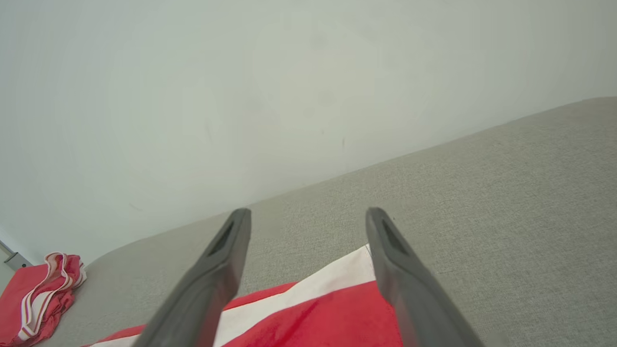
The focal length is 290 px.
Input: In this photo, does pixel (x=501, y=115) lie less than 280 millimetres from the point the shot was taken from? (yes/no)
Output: no
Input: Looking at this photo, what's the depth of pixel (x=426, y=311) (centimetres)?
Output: Depth: 6.6 centimetres.
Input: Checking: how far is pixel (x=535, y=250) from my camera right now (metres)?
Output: Its depth is about 0.221 metres.
